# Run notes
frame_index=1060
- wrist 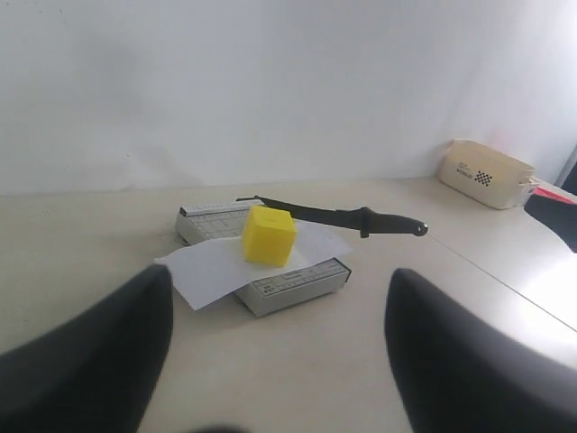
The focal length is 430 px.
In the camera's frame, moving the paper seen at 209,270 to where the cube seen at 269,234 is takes 79 millimeters right, 46 millimeters up and 20 millimeters forward.
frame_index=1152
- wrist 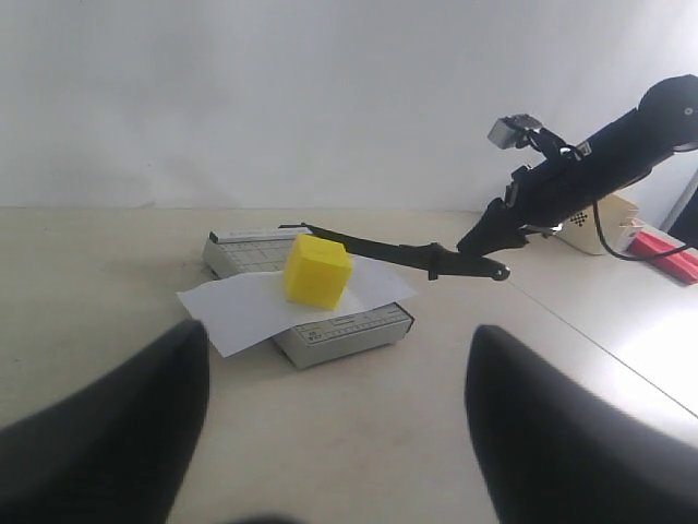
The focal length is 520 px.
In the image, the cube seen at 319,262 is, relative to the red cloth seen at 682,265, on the left.
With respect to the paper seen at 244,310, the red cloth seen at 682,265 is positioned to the right in the frame.
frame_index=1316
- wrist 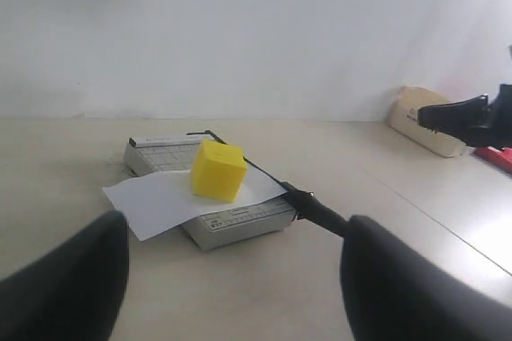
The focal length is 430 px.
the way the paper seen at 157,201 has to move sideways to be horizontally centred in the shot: right.
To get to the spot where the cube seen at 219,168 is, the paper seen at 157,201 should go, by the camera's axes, 82 millimeters right, 43 millimeters up and 20 millimeters forward.
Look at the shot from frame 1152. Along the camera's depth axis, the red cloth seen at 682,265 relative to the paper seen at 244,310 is farther.
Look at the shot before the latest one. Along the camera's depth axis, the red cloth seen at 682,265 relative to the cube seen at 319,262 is farther.
